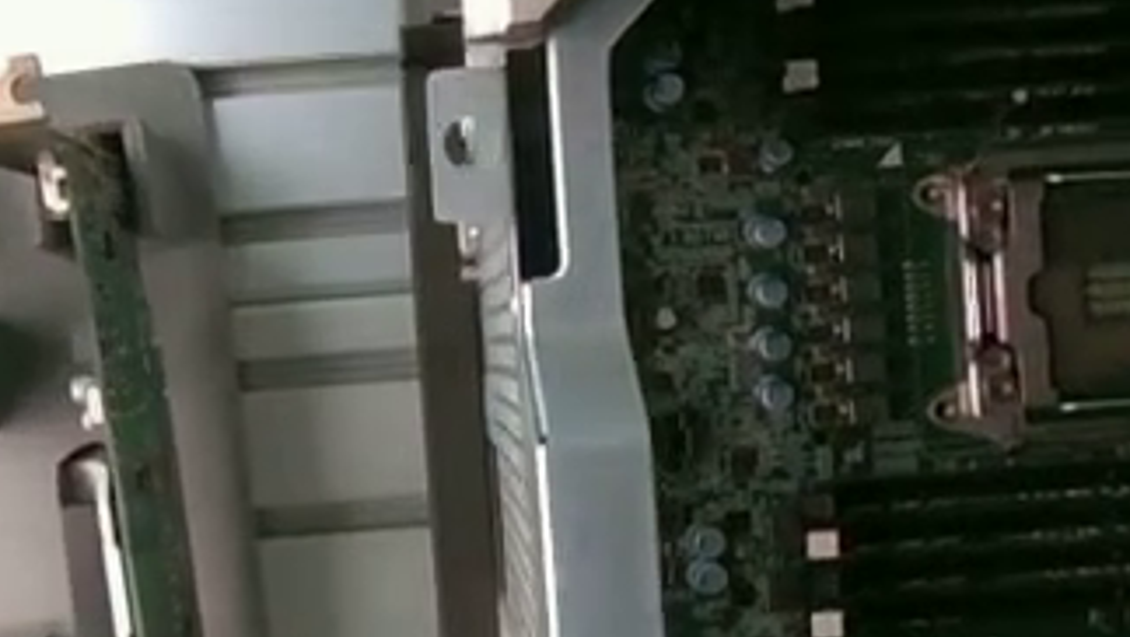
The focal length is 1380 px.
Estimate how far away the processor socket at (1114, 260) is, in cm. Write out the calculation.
Actual span ≈ 7.0 cm
Endpoints: (1105, 148), (1128, 420)
Span in the image = √((1128 - 1105)² + (420 - 148)²) = 273 px
Distance from the camera = focal length × actual span / span in the image = 1380 × 7.0 / 273 = 35.4 cm
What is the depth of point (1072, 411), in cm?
35.2
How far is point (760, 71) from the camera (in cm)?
35.2
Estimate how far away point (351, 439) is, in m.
0.372
